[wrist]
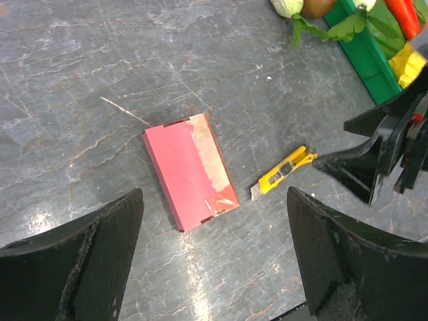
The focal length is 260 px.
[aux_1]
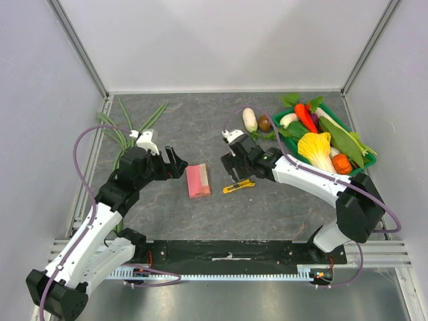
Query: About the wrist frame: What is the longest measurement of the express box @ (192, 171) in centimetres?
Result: 12.3cm
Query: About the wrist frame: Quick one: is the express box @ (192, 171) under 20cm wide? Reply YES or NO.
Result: YES
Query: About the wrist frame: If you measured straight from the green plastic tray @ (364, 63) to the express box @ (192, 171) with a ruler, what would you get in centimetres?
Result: 41.0cm
